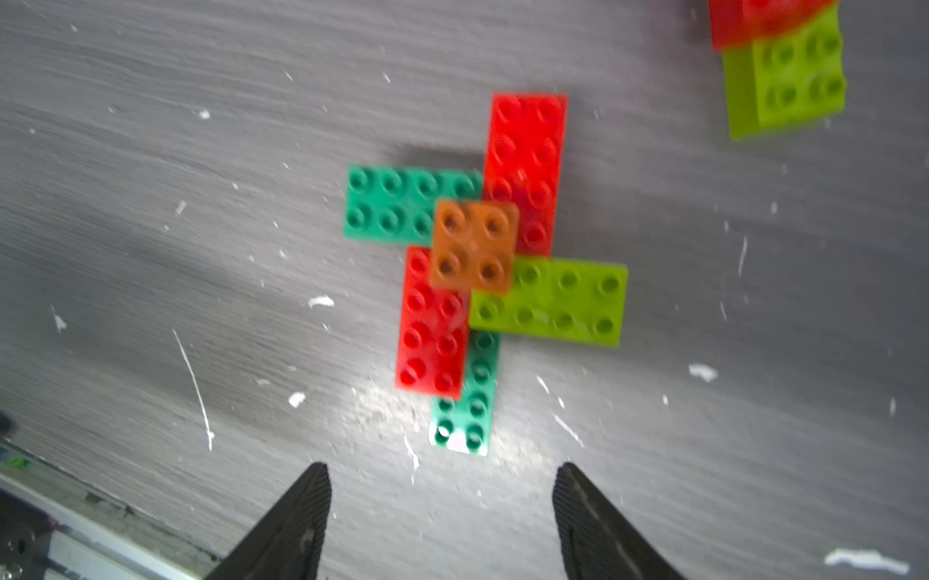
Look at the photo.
**Question:** How far left/right must the TCP travel to sit in line with the lego pinwheel at (475, 245) in meters? No need to be exact.
**Answer:** 0.01 metres right

